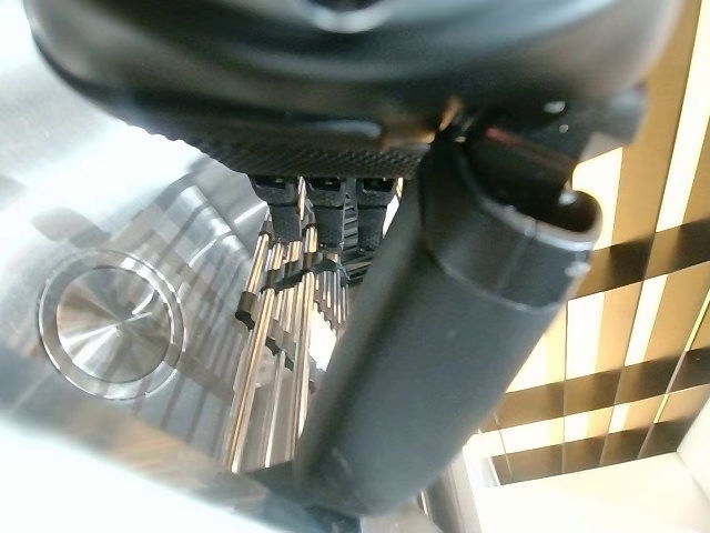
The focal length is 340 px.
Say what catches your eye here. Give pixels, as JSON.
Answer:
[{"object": "round drain", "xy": [108, 323]}]

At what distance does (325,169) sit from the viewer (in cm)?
8.4

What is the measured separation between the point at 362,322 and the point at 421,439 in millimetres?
26

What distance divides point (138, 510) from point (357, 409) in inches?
1.86

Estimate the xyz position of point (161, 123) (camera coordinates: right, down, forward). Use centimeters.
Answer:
(-3.7, -2.8, 6.0)

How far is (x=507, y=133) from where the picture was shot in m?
0.05

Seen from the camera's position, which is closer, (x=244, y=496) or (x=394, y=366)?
(x=394, y=366)

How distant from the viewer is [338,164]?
8.1cm

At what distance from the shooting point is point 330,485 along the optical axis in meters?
0.08

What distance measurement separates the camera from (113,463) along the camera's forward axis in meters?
0.07

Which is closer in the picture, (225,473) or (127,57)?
(127,57)

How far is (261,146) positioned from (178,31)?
2.6cm

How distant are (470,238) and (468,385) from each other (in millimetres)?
27

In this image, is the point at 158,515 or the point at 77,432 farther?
the point at 77,432

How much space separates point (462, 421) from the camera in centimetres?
6.5

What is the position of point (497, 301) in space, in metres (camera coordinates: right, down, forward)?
(0.020, 0.003, 0.052)

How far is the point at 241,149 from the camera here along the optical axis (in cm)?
7.1

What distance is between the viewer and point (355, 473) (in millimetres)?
74
